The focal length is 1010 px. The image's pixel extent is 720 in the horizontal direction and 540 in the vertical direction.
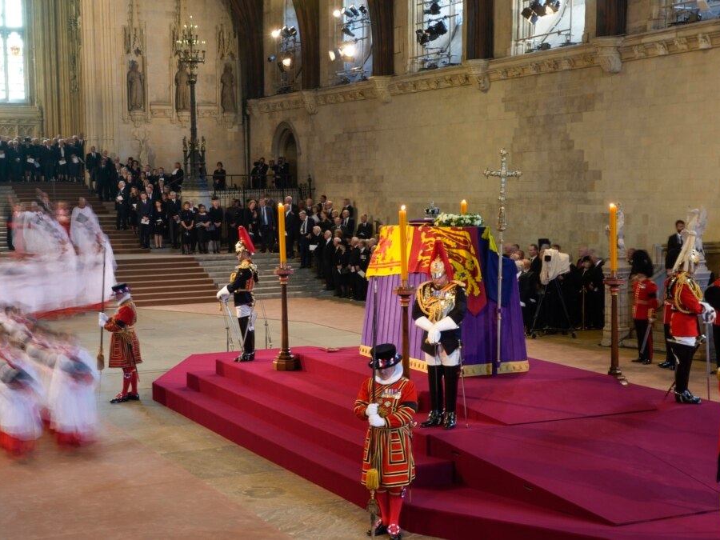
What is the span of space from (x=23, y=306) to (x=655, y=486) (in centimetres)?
1321

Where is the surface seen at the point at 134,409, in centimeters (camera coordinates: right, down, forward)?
(-256, 158, 1144)

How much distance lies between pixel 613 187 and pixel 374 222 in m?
7.96

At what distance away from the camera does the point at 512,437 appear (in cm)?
813

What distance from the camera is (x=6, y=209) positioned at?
2458cm

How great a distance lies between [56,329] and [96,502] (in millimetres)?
9783

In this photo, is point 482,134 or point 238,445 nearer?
point 238,445

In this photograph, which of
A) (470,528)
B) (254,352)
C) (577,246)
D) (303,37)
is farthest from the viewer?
(303,37)

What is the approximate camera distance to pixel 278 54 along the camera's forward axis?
2980 cm

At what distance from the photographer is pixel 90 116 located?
2915 cm

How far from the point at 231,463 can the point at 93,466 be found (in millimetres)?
1240

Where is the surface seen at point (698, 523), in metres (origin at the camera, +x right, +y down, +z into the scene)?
(2.25, 1.69, 6.80)

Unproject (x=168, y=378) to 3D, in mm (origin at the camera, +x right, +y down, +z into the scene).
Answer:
(-2354, 1337, 12396)

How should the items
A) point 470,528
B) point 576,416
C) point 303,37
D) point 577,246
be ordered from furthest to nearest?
1. point 303,37
2. point 577,246
3. point 576,416
4. point 470,528

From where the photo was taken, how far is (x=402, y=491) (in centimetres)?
714

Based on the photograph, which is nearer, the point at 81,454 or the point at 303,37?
the point at 81,454

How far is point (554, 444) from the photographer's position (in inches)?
315

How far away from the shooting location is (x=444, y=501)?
24.5 ft

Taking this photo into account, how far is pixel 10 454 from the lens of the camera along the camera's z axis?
30.9 feet

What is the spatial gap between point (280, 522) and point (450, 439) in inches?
59.4

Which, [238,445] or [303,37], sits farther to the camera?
[303,37]

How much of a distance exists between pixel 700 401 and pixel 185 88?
22800 mm

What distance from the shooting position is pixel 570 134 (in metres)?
19.3
